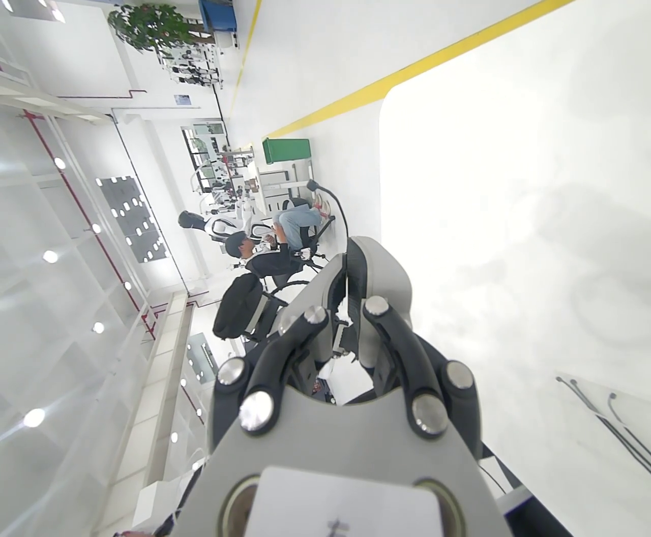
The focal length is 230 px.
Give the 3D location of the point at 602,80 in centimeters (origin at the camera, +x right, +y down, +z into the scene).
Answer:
(20.9, -13.8, 18.2)

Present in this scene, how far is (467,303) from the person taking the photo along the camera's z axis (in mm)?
357

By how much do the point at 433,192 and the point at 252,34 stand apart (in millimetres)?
4628

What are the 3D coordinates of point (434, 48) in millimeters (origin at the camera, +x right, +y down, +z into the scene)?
(394, -895, 1000)

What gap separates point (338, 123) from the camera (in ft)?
6.092

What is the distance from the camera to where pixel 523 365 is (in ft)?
0.992

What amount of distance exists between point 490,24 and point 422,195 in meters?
0.901

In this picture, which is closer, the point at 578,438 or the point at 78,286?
the point at 578,438

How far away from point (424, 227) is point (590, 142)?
22.2cm

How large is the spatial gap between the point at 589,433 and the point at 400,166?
432 mm

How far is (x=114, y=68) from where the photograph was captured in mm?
4934

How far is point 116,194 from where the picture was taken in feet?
18.342

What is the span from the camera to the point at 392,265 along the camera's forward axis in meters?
0.106

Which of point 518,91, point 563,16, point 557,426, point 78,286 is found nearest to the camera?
point 563,16

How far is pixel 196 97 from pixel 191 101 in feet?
0.509

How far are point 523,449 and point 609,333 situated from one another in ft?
0.788

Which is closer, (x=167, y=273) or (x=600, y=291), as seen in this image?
(x=600, y=291)

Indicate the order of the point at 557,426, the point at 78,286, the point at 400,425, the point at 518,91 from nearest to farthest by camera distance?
the point at 400,425
the point at 518,91
the point at 557,426
the point at 78,286

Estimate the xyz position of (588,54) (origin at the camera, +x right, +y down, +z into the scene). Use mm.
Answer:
(201, -163, 185)

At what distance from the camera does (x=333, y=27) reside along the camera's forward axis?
1.614 meters

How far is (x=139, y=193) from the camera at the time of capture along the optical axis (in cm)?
575.1

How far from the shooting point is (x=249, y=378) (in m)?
0.072

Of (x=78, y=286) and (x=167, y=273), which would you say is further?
(x=167, y=273)
